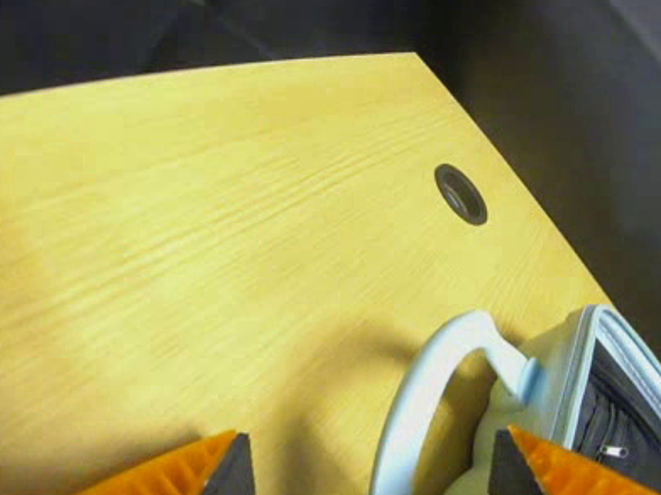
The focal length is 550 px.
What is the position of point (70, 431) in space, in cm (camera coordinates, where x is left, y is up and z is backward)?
(7.1, -5.7, -12.5)

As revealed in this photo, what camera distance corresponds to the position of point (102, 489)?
0.338 feet

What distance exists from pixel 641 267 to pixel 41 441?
476 mm

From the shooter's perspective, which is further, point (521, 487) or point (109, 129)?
point (109, 129)

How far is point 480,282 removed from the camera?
1.002 ft

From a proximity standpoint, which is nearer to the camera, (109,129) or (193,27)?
(109,129)

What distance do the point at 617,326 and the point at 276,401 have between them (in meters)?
0.174

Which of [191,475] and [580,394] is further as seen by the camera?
[580,394]

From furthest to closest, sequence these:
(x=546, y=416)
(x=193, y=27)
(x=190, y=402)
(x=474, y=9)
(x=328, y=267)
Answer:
(x=193, y=27) → (x=474, y=9) → (x=328, y=267) → (x=546, y=416) → (x=190, y=402)

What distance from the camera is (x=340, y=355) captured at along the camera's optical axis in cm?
20.4

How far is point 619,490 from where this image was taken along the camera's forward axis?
0.313 feet

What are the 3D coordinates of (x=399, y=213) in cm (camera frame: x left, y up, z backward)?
(-3.7, 2.1, -28.7)

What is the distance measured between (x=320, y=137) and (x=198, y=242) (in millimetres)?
114

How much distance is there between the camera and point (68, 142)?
17.1 cm

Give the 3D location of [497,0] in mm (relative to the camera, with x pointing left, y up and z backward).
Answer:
(-137, 236, -392)

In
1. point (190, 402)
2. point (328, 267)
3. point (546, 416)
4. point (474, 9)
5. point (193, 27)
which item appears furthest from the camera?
point (193, 27)

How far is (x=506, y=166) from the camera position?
445 millimetres

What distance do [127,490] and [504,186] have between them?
381 millimetres

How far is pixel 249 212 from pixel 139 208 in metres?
0.049

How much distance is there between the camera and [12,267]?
13.8 centimetres

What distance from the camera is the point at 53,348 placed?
0.135m

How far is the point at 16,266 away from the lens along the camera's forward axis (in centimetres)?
13.9

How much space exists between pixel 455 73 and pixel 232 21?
9.71 inches
